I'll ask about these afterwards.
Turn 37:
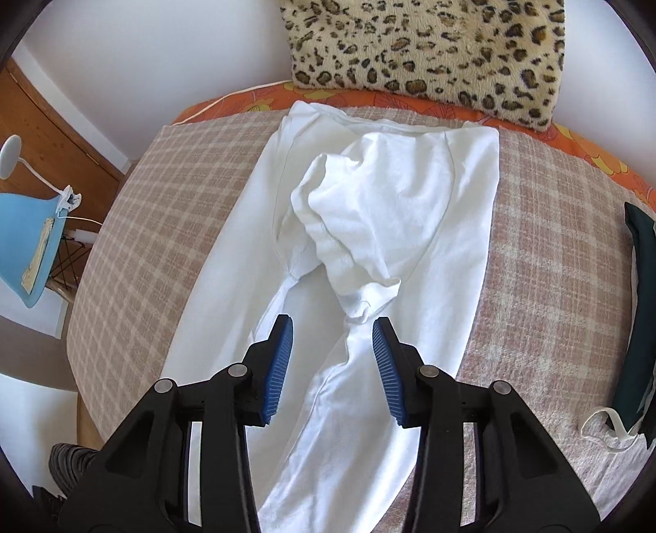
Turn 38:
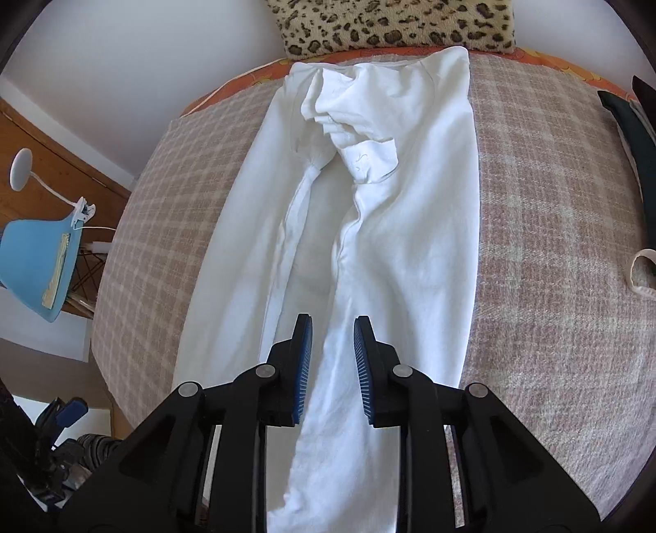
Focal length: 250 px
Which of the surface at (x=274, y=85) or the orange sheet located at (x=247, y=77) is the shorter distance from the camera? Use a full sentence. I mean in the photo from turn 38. Checking the surface at (x=274, y=85) against the orange sheet located at (x=247, y=77), the one with less depth is the surface at (x=274, y=85).
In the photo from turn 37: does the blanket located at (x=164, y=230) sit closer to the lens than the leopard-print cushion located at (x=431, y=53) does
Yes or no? no
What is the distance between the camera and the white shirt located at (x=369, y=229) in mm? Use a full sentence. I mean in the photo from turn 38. Relative to the camera, the white shirt located at (x=369, y=229) sits at a depth of 168 millimeters.
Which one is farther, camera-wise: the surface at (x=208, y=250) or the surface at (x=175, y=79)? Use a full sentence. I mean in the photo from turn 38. Depth comparison of the surface at (x=208, y=250) and the surface at (x=175, y=79): the farther is the surface at (x=175, y=79).
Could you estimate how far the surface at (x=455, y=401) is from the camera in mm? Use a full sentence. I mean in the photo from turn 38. The distance between the lens and the surface at (x=455, y=401) is 66 millimeters.
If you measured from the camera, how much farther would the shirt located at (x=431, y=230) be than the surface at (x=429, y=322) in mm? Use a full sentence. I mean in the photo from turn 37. Relative to the camera, the shirt located at (x=431, y=230) is deeper than the surface at (x=429, y=322) by 24 millimeters.
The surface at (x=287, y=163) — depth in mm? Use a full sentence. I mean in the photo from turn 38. By my estimate, the surface at (x=287, y=163) is 222 millimeters from the camera.
